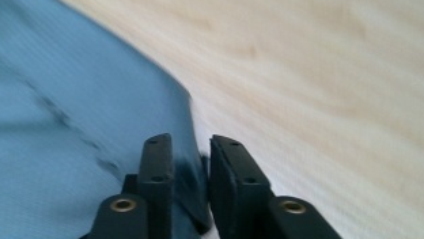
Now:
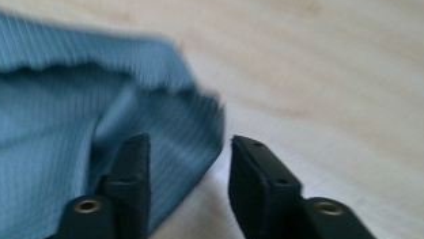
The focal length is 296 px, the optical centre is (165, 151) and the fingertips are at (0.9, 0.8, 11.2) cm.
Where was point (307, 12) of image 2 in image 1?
[357, 34]
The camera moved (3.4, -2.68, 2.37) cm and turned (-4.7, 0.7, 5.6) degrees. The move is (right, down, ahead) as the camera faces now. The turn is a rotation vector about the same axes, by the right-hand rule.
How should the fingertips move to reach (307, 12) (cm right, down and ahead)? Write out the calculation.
Match in image 1: (357, 34)
Lens distortion: small
Without the rotation = (357, 34) rotated by (4.7, -0.7, -5.6) degrees = (345, -13)
Parallax in x = 345 − 307 = 38 px
Pixels from centre = 345 − 165 = 180 px
Depth = (focal length × move right − pixels from centre × move ahead) / parallax = (296 × 3.4 − 180 × 2.37) / 38 = (1006.4 − 426.6) / 38 = 579.8 / 38 = 15.3 cm
Right of the camera = (x − centre x) × depth / focal length = (307 − 165) × 15.3 / 296 = 7.3 cm
Down from the camera = (y − centre y) × depth / focal length = (12 − 151) × 15.3 / 296 = -7.2 cm
Offset = (right, down, depth) − fingertips = (7.3, -7.2, 15.3) − (0.9, 0.8, 11.2) = (6.4, -8.0, 4.1) cm
Between the fingers? no
